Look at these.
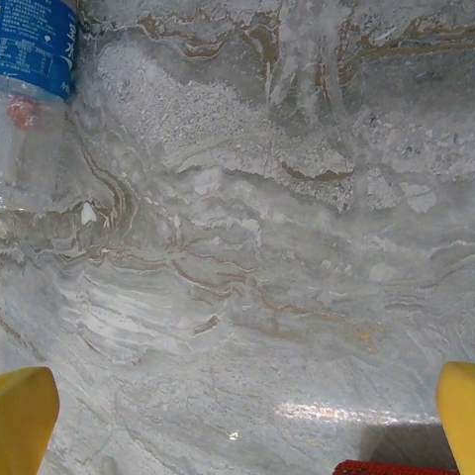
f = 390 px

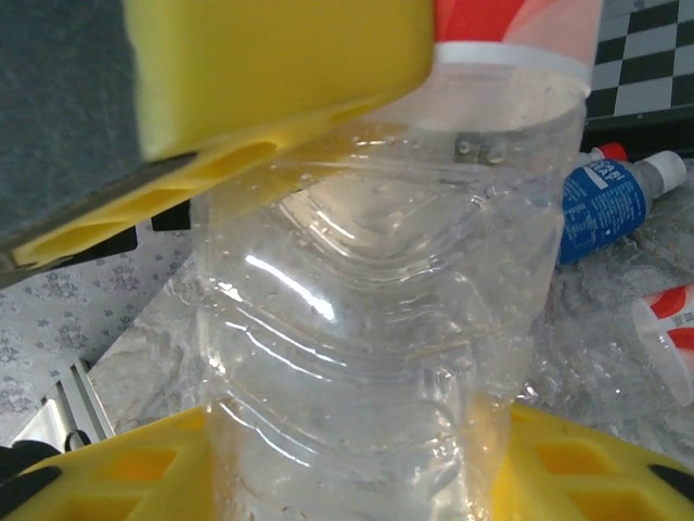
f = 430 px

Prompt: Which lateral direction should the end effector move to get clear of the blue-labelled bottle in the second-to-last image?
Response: right

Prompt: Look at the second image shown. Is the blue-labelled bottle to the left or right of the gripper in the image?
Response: right

